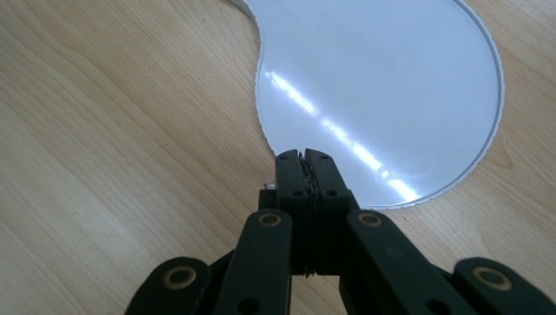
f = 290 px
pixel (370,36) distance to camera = 21 centimetres
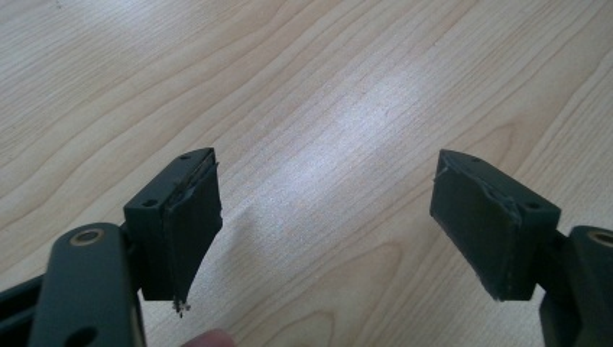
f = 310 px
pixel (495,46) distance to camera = 16 centimetres
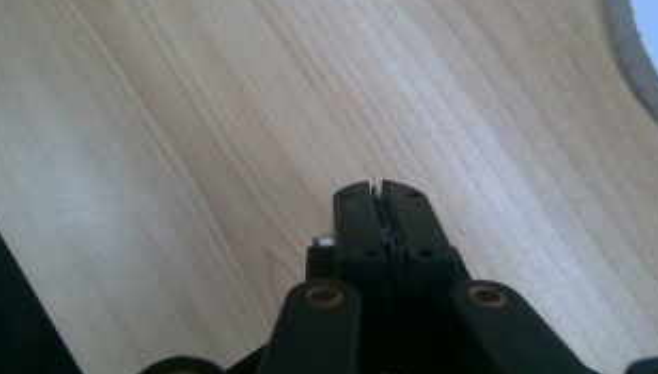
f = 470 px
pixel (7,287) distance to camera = 27 centimetres
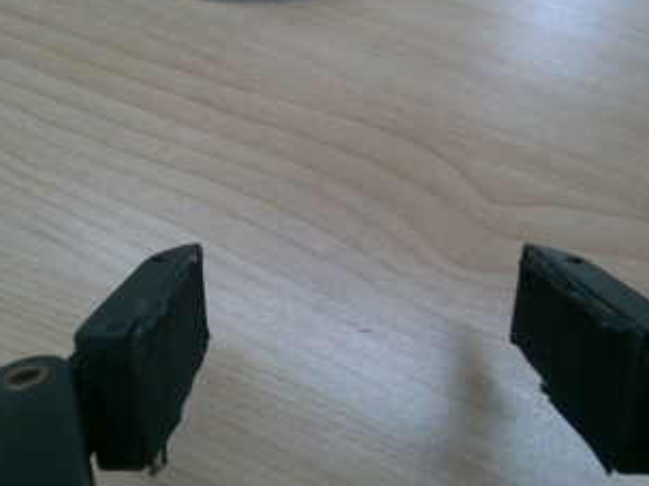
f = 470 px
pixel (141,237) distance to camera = 14 centimetres
